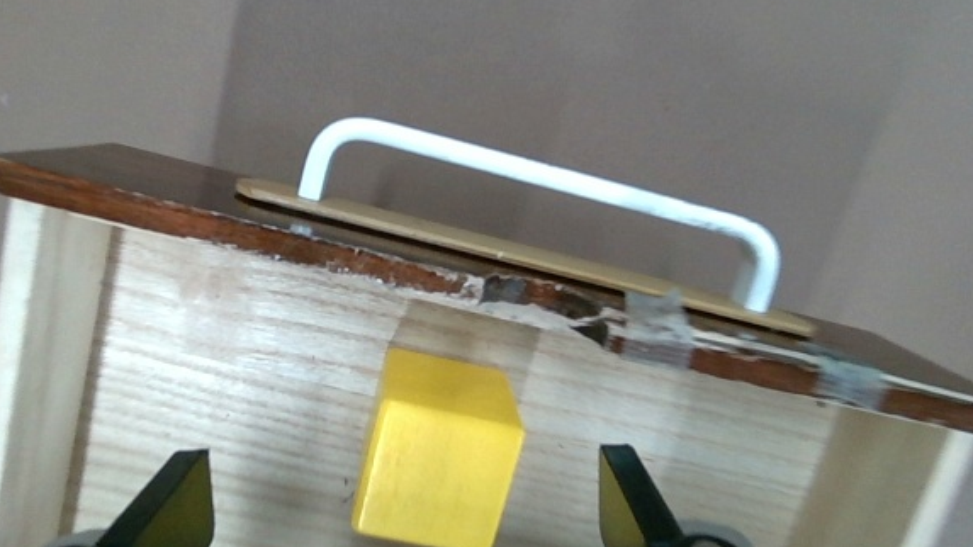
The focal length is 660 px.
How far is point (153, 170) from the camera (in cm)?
21.5
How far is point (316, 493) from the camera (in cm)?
26.6
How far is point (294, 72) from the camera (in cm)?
34.1
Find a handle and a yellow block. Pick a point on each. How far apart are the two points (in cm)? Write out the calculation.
Handle: at (756, 284), depth ≈ 22.5 cm
Yellow block: at (447, 437), depth ≈ 21.1 cm
Difference in the image plane ≈ 11.6 cm
Depth difference = 22.5 - 21.1 = 1.4 cm
Distance = sqrt(difference in the image plane^2 + depth difference^2) = sqrt(11.6^2 + 1.4^2) = 11.7 cm
